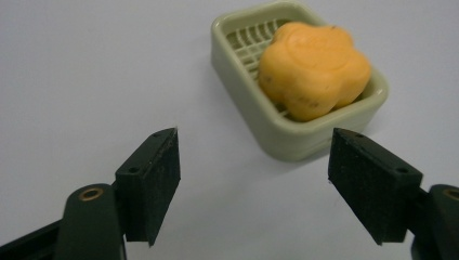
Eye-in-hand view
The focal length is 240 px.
Looking at the gripper camera image, is the yellow flower-shaped soap bar narrower than 0.05 meters?
Options: Yes | No
No
Left or right: in which direction does the yellow flower-shaped soap bar need to move to be horizontally centred, with the camera kept still?
Options: right | left
left
For reaching the soap dish at pixel [290, 139], does the yellow flower-shaped soap bar go up or down in the picture?
Options: up | down
down
